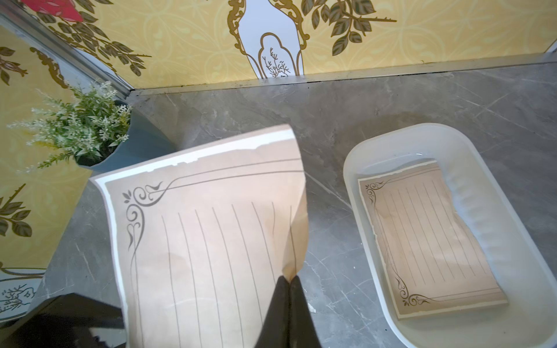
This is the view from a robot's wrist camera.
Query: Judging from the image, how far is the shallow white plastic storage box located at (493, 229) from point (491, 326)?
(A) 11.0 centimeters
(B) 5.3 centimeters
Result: A
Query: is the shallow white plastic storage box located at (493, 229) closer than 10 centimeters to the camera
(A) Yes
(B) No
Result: B
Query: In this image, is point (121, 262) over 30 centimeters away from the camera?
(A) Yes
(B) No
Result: B
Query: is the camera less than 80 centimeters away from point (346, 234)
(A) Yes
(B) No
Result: A
